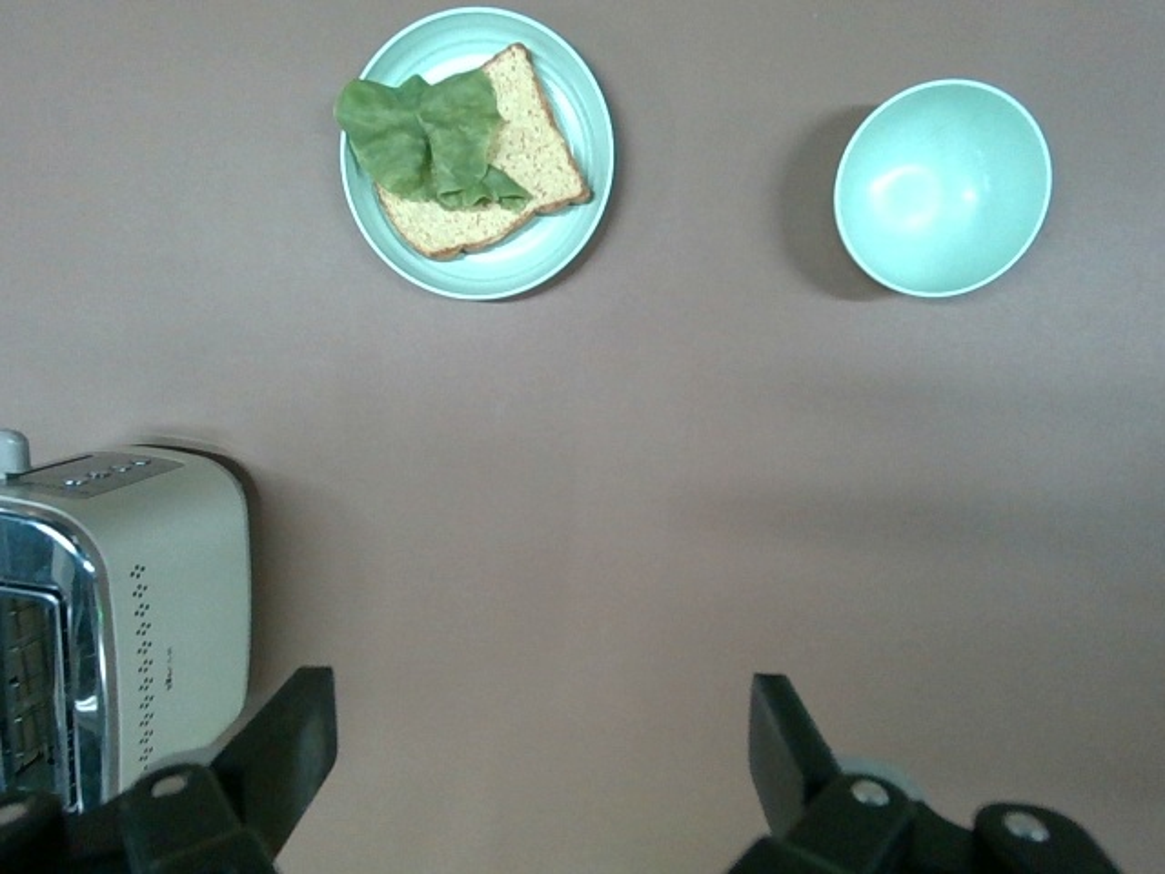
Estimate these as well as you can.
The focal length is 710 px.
> Set the gripper width for the green bowl: how wide is it (m)? Roughly is fine.
0.13 m.
> Say the depth of the green bowl. (in m) Roughly is fine.
0.49 m.
> Tell me the distance from the viewpoint to the toaster. (in m) Roughly is fine.
0.44 m.
